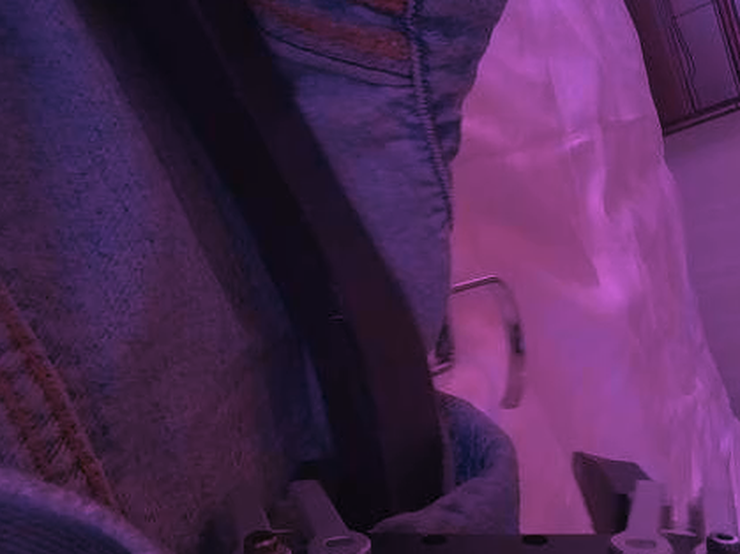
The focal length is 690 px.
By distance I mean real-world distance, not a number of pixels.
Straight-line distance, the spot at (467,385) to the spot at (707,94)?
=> Roughly 258.3 cm.
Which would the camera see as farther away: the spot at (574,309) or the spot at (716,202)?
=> The spot at (716,202) is farther.
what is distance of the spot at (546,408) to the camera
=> It's 34.6 cm away.
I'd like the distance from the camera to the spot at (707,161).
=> The spot at (707,161) sits about 282.7 cm away.
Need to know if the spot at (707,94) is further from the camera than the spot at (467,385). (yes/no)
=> yes
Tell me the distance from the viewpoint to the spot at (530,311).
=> The camera is 35.3 cm from the spot at (530,311).
